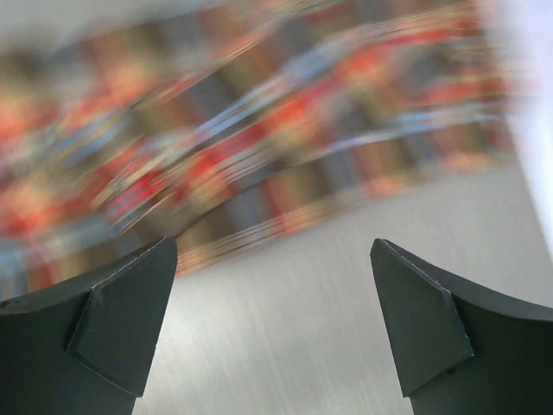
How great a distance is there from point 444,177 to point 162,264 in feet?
1.24

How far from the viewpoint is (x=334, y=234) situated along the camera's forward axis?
37.8cm

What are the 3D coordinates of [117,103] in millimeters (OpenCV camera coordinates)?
(-158, -102, 330)

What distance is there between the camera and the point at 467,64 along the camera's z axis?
16.39 inches

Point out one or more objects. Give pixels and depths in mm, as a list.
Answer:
- shirt (216, 156): 343 mm

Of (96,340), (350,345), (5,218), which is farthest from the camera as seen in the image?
(350,345)

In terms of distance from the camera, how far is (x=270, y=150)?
13.76 inches

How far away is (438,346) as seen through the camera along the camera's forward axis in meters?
0.09

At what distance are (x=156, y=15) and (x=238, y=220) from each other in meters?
0.22

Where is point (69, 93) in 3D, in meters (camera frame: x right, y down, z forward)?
(-0.200, -0.109, 0.321)

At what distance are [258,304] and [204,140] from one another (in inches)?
7.07

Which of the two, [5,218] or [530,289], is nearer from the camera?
[5,218]

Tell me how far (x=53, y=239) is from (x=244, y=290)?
19.0 cm

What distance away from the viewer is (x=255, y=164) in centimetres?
34.7

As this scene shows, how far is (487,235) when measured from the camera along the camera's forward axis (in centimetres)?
42.4

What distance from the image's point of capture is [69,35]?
322 millimetres

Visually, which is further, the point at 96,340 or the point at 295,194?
the point at 295,194

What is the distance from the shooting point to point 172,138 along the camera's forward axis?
338 mm
